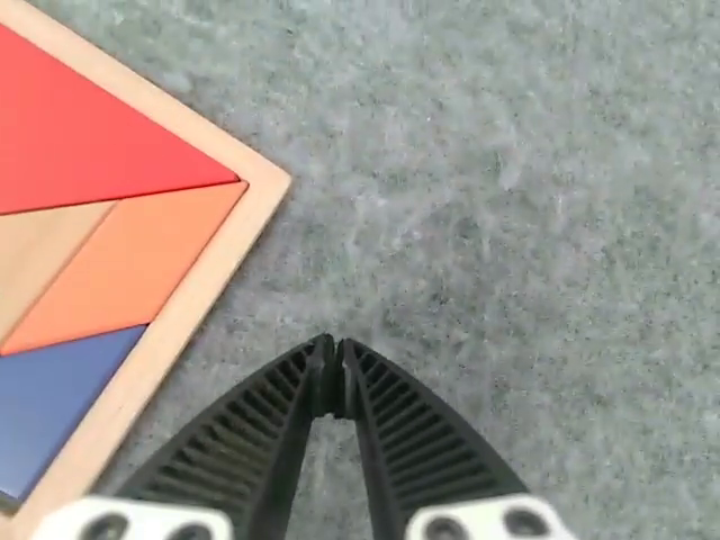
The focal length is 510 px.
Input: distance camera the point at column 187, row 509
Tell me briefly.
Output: Roughly 7.4 centimetres from the viewpoint.
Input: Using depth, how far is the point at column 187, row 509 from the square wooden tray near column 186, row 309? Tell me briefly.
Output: roughly 7.2 centimetres
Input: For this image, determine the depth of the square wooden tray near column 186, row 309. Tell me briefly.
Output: 13.8 centimetres from the camera.
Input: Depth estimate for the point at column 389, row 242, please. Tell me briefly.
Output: Maybe 16.8 centimetres.
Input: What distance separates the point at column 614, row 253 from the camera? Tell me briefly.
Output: Somewhere near 19.4 centimetres.
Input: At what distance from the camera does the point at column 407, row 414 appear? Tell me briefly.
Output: Roughly 10.0 centimetres.
